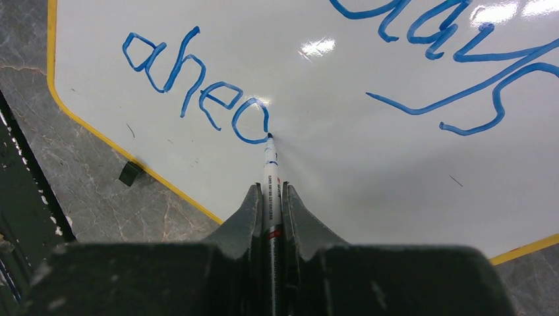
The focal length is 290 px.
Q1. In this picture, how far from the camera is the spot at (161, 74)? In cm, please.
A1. Somewhere near 19.5 centimetres.

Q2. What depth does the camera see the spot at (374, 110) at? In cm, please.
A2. The spot at (374, 110) sits about 16.3 centimetres away.

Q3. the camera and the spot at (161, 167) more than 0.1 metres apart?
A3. yes

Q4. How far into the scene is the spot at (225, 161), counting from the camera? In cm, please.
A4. Its depth is about 22.0 centimetres.

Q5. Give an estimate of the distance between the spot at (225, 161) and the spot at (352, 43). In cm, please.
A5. Somewhere around 12.4 centimetres.

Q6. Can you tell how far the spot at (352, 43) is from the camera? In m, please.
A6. I'd estimate 0.147 metres.

